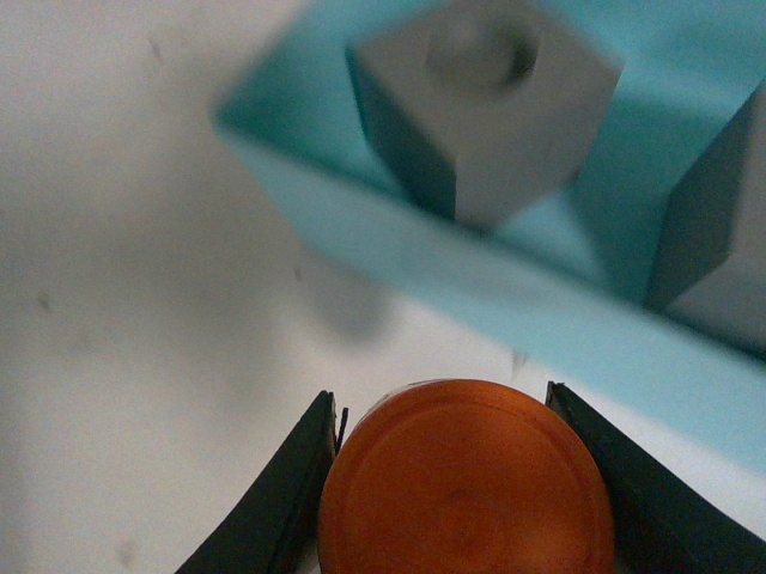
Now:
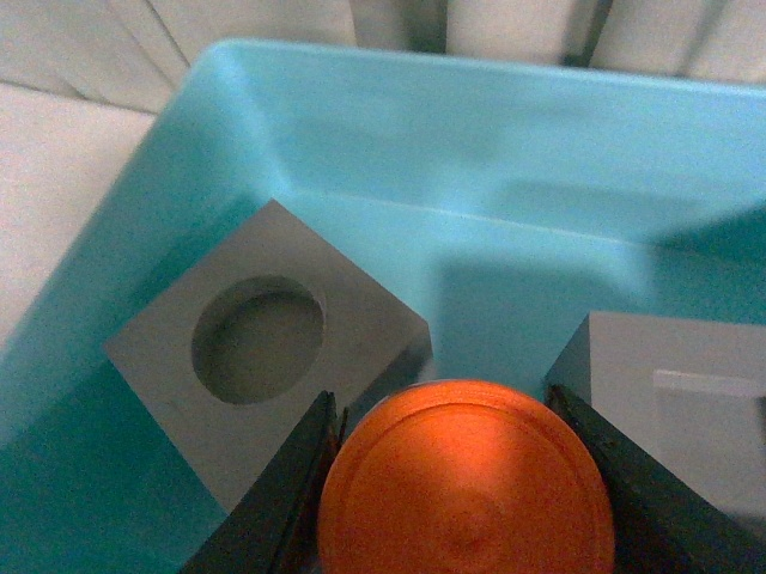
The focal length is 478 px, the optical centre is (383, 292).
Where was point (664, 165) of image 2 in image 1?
out of view
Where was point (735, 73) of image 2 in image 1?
out of view
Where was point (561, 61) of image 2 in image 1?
out of view
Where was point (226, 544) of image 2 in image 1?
on the gripper
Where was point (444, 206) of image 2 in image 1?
hidden
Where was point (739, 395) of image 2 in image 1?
out of view
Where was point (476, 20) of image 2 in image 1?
out of view
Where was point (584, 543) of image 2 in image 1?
on the gripper
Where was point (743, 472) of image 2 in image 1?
out of view
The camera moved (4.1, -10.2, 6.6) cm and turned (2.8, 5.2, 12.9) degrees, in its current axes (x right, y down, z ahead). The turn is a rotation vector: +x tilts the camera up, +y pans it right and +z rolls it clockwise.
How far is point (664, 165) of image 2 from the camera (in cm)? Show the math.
Same point in image 1: out of view, so can't triangulate
Estimated depth ≈ 21.2 cm
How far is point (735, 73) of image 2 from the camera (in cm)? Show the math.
Same point in image 1: out of view, so can't triangulate
Estimated depth ≈ 17.9 cm
